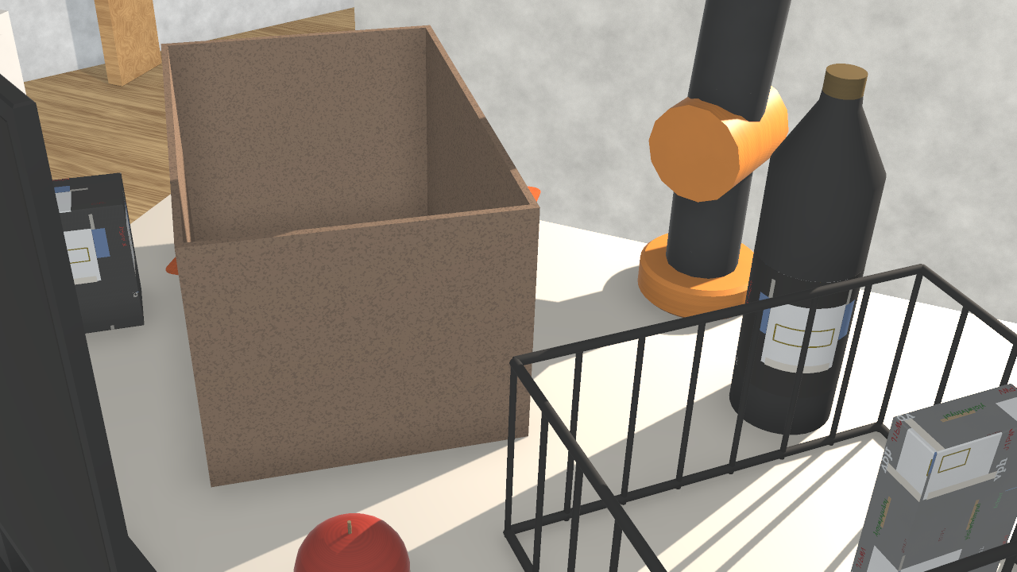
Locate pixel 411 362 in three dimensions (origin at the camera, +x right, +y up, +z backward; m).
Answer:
(-0.075, -0.059, -0.887)

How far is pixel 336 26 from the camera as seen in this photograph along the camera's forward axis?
382.5cm

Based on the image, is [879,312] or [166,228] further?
[166,228]

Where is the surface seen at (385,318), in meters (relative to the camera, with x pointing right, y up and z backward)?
(-0.092, -0.025, -0.858)

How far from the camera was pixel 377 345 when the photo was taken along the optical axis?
870 millimetres

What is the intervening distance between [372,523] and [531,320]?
0.21 metres

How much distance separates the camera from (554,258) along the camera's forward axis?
120.0 cm

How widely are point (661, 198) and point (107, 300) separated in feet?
2.68

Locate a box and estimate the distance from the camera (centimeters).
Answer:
(101, 251), 102.5 centimeters

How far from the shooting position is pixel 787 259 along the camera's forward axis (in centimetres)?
88.9

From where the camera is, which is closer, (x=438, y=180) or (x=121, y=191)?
(x=121, y=191)

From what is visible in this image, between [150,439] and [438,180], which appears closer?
[150,439]

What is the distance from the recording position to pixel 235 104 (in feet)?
3.71

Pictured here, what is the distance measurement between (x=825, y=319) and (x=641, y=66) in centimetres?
69.2

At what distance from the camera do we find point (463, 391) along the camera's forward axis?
91.6 cm

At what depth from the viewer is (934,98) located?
1401mm

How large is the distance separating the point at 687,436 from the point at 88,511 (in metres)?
0.50

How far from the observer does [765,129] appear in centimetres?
103.9
